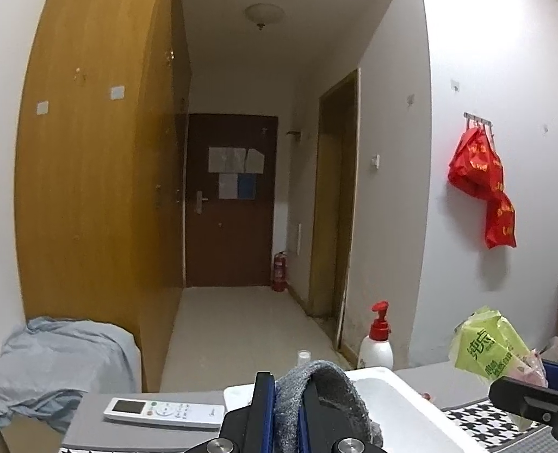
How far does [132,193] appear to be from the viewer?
128.5cm

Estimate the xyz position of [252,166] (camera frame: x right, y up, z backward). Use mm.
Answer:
(-307, 711, -3911)

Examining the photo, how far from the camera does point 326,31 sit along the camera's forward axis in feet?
8.308

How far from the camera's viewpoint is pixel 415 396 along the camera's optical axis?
10.20 inches

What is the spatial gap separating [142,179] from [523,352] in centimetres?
157.5

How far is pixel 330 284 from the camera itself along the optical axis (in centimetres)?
296.6

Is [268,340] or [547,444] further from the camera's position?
[268,340]

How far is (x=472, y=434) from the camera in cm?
38.4

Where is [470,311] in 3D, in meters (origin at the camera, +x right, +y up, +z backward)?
(1.027, -0.412, -1.538)

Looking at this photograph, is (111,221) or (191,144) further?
(191,144)

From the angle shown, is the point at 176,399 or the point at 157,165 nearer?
the point at 176,399

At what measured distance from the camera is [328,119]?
2843 millimetres

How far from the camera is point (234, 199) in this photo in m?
3.900

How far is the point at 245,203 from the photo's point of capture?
3930mm

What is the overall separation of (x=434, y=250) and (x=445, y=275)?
0.149 meters

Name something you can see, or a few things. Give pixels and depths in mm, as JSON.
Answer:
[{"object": "green pack", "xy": [493, 346], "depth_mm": 148}, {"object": "white remote", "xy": [164, 413], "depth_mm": 423}, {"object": "foam box", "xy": [422, 428], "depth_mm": 227}, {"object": "blue-covered bin", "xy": [58, 368], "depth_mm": 904}]

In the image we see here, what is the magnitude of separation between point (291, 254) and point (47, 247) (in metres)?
2.774

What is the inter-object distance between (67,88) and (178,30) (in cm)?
127.1
